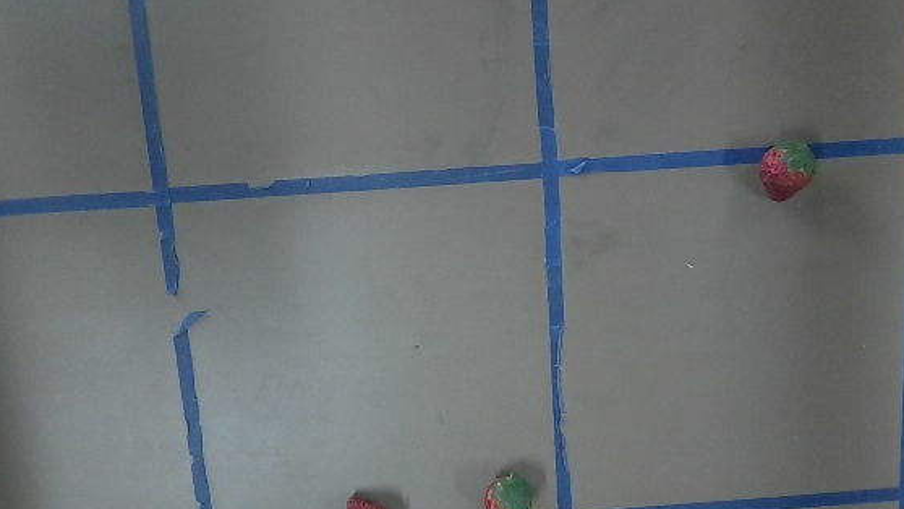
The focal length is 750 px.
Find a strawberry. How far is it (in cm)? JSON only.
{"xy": [788, 162], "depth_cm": 44.9}
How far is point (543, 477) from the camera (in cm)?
51.6
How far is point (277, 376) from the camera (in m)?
0.496
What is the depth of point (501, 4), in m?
0.455
